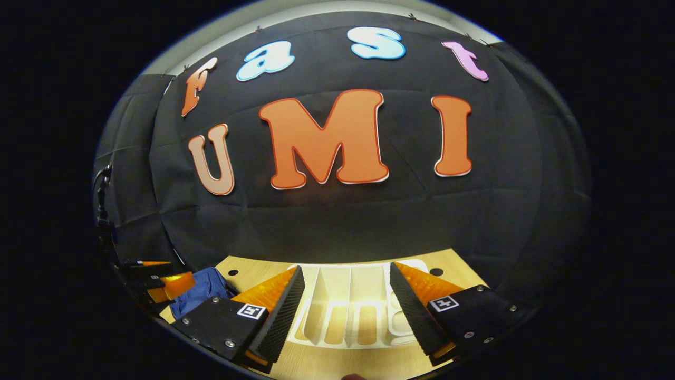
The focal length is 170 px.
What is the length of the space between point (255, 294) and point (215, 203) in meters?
0.66

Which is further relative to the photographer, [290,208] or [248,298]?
[290,208]

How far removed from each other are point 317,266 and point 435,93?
0.67 meters

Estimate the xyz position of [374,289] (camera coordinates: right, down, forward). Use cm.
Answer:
(10.0, 29.5, 38.6)

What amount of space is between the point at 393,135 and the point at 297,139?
273mm

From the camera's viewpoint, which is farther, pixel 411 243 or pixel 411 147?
pixel 411 243

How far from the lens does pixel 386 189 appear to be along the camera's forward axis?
0.49m

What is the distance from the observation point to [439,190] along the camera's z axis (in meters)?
0.49

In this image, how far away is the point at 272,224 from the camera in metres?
0.57

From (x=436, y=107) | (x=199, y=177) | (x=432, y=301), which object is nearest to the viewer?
(x=432, y=301)

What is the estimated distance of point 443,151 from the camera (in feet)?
1.44

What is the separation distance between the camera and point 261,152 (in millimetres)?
463

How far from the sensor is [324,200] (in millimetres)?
514

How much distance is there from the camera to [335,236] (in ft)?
1.86

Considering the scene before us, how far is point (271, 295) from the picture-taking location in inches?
3.56

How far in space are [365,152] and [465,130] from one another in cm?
37.3

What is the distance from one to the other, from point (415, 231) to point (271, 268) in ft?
1.98

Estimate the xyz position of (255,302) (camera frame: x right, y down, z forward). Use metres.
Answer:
(-0.054, 0.079, 0.078)

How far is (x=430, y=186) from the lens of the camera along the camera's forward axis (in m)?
0.48

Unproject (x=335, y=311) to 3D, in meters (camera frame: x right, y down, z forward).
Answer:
(-0.007, 0.373, 0.367)

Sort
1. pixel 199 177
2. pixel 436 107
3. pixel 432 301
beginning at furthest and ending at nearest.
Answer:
pixel 199 177, pixel 436 107, pixel 432 301

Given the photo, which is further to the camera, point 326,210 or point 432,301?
point 326,210

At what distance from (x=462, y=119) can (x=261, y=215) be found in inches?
31.57
